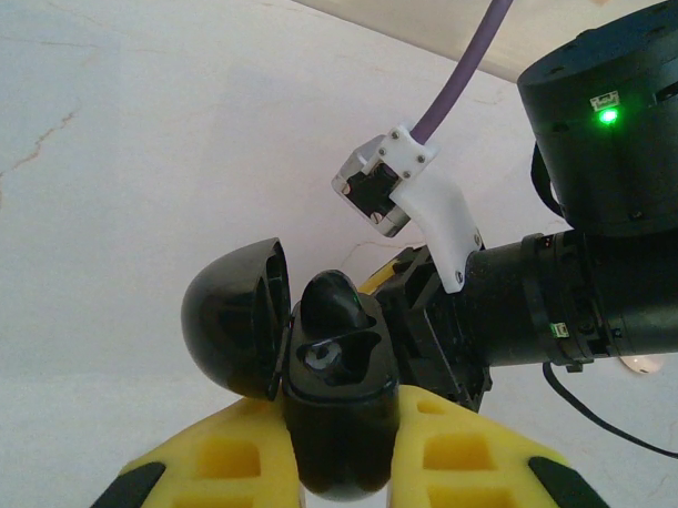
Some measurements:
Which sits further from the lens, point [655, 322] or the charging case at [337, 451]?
Point [655, 322]
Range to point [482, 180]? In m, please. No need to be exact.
About 0.44 m
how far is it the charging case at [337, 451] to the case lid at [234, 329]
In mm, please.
About 26 mm
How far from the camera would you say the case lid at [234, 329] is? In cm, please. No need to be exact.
About 7 cm
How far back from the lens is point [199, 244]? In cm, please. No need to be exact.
About 27 cm
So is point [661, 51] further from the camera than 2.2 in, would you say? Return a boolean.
True
